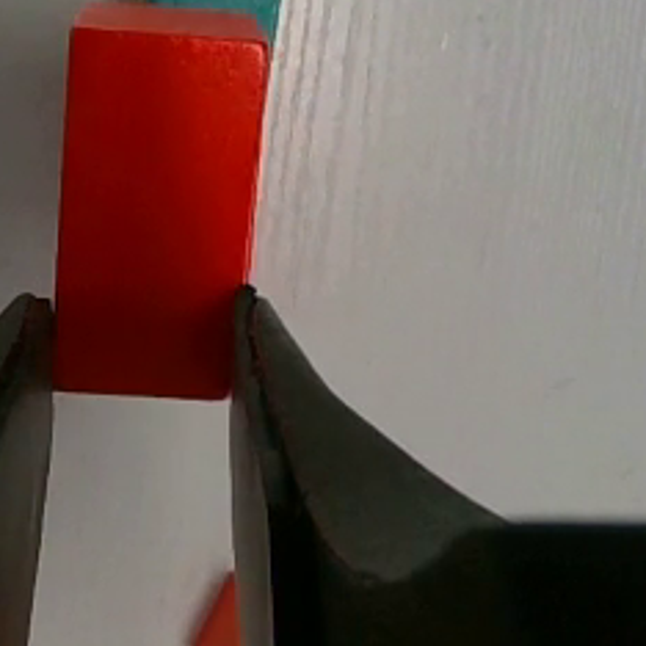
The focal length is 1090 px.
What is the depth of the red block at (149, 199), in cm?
14.3
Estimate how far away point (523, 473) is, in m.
0.283
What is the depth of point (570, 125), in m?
0.260
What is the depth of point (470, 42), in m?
0.252
